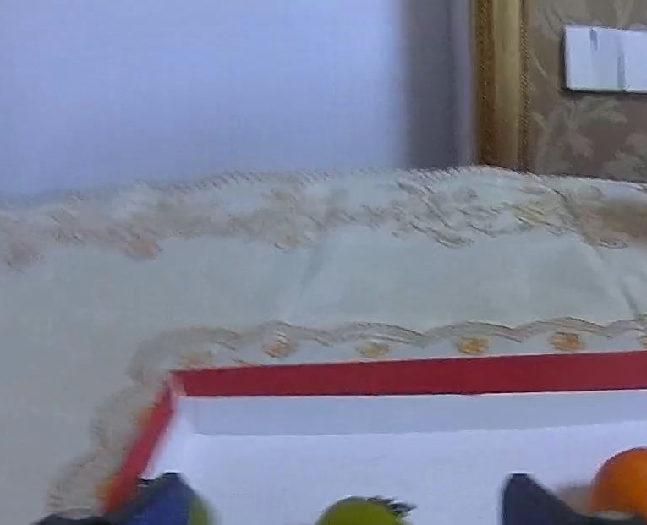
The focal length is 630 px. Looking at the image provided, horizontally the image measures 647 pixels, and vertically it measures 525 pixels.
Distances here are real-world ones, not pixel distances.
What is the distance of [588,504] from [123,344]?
0.895ft

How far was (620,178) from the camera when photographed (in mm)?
861

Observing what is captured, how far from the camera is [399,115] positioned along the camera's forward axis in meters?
0.910

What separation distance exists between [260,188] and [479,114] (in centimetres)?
36.2

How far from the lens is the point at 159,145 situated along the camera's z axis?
90.4 centimetres

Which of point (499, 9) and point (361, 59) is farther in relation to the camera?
point (361, 59)

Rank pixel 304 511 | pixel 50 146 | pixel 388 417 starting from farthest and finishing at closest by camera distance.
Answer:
pixel 50 146
pixel 388 417
pixel 304 511

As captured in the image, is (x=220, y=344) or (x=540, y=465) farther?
(x=220, y=344)

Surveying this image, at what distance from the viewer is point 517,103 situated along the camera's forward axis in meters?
0.805

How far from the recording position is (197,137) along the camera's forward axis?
0.903 meters

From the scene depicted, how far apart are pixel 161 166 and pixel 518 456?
77.9cm

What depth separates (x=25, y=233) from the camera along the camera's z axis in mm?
570

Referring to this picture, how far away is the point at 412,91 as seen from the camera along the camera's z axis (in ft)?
2.946

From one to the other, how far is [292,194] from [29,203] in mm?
321

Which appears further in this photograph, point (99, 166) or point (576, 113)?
point (99, 166)

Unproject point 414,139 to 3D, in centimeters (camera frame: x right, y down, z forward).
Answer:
(13.5, -18.5, 92.4)

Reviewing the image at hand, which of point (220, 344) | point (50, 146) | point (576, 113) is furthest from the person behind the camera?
point (50, 146)

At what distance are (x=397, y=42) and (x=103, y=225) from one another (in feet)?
1.697

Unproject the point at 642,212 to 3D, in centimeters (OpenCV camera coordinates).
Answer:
(27.5, -4.9, 49.7)

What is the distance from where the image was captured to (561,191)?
1.821ft

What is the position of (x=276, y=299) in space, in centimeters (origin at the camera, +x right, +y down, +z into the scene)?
(-3.0, 2.3, 39.9)

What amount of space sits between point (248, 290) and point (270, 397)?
15.3 cm

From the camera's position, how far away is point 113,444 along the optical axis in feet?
0.912
